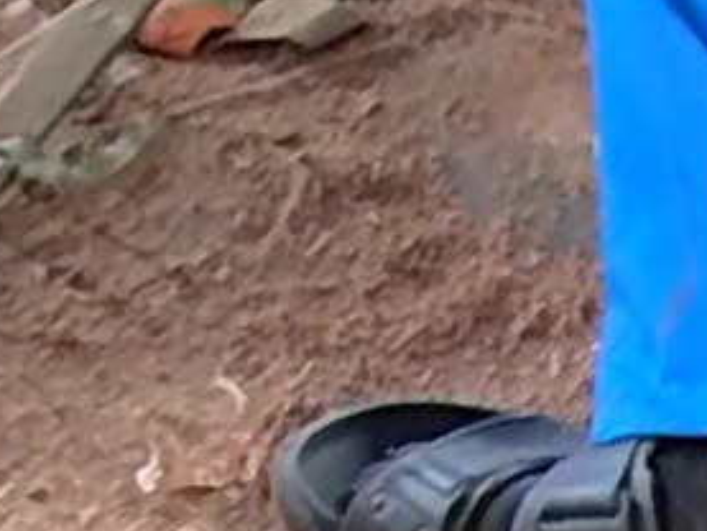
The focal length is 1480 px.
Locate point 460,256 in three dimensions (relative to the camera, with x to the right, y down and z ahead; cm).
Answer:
(5.0, -0.4, 68.0)

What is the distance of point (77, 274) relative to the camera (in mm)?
674

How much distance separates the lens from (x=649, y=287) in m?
0.518

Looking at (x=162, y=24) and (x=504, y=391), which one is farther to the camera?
(x=162, y=24)

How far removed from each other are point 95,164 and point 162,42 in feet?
0.338

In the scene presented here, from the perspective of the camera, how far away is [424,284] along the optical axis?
66.5cm

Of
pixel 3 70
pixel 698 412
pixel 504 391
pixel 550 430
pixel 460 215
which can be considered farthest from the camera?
pixel 3 70

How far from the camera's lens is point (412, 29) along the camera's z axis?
0.787 m

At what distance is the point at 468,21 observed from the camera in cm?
79.4

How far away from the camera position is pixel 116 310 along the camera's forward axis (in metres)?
0.659

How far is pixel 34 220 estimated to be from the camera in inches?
27.73

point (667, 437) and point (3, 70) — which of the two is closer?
point (667, 437)

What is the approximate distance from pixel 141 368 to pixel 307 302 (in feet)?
0.259

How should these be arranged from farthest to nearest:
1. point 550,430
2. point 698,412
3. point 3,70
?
point 3,70 > point 550,430 > point 698,412

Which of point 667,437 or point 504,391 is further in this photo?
point 504,391

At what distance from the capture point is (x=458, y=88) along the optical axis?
75.8 centimetres

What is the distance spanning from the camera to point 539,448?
50.6cm

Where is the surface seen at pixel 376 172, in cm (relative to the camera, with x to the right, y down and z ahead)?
(1.1, -4.5, 71.2)

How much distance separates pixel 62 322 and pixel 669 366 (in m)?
0.290

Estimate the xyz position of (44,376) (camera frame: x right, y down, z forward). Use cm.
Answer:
(-13.0, 4.7, 63.5)

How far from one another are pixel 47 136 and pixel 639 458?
381 mm

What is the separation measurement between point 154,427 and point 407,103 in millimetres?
230
